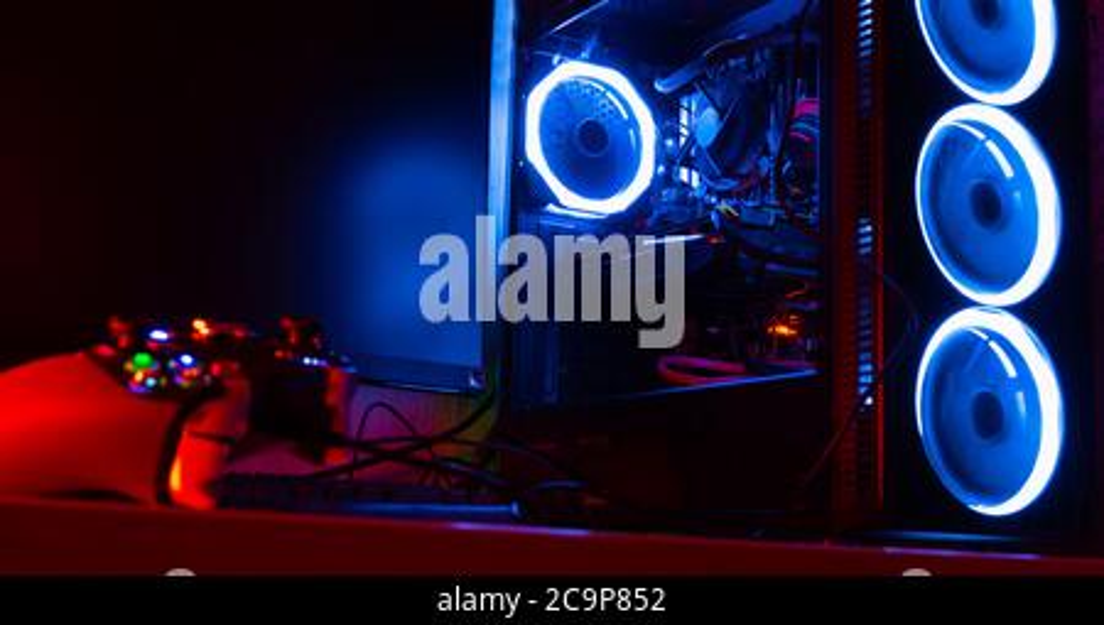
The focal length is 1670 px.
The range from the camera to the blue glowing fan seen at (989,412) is 945 mm.
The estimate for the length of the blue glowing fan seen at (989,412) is 118 mm.
